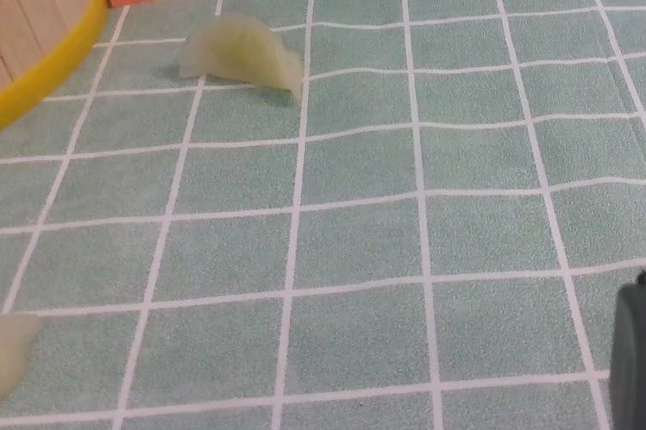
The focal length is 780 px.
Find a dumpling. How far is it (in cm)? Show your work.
Location: (231, 50)
Opposite edges: (187, 40), (302, 62)
Size in pixels = sqrt((302 - 187)**2 + (62 - 40)**2) = 117 px
True size ~ 5.2 cm
Distance = focal length * true size / size in pixels = 780 * 5.2 / 117 = 34.7 cm
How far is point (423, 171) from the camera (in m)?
0.31
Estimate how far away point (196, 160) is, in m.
0.32
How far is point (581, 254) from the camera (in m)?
0.27
